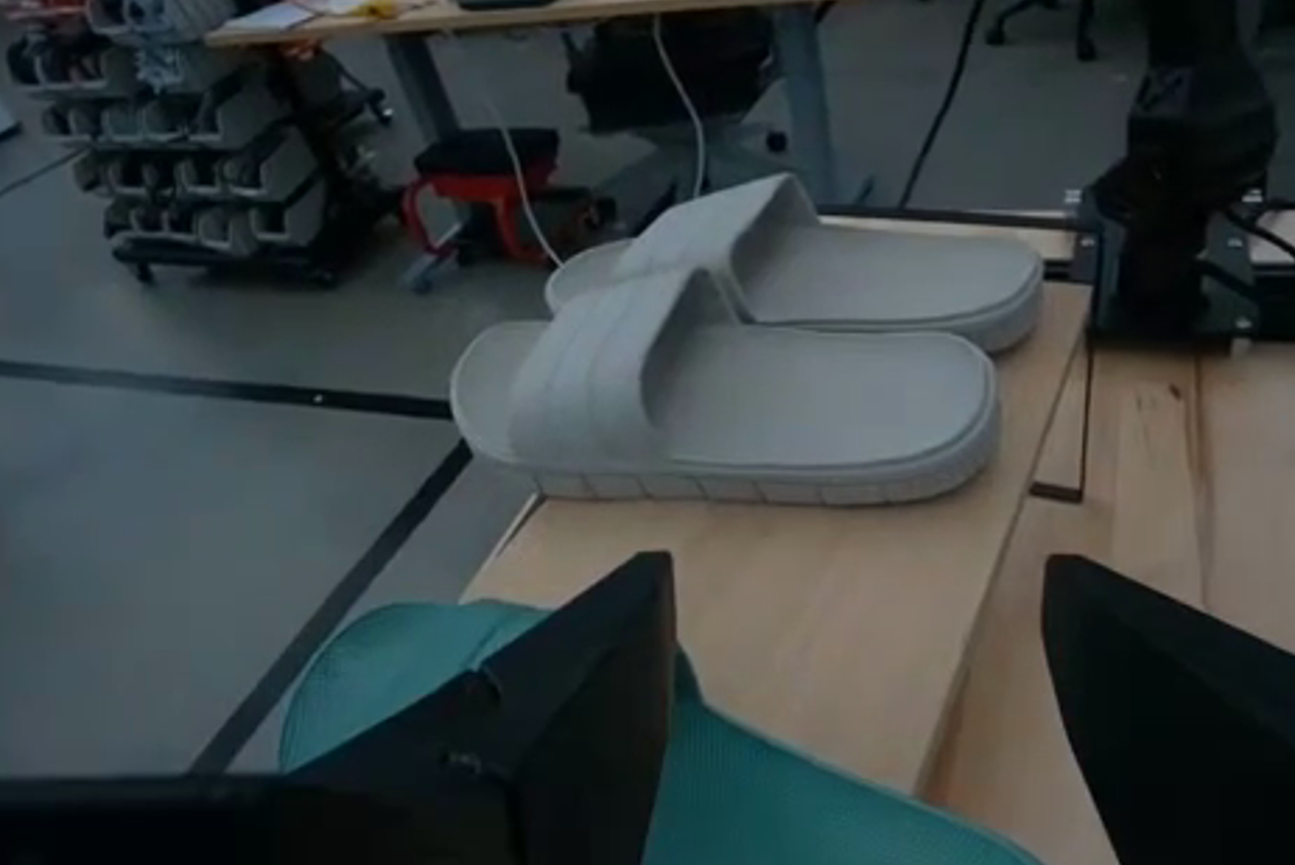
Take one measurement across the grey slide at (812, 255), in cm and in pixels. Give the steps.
Physical span ~ 20.1 cm
Opposite edges: (635, 240), (1042, 276)
Apparent span = sqrt((1042 - 635)**2 + (276 - 240)**2) = 409 px
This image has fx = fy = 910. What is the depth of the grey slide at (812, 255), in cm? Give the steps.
Distance = focal length * physical span / apparent span = 910 * 20.1 / 409 = 44.7 cm
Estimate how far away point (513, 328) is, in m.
0.461
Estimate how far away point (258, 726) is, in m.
1.584
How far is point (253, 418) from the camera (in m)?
2.344
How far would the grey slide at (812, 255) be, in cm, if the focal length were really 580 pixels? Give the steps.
Distance = focal length * physical span / apparent span = 580 * 20.1 / 409 = 28.5 cm
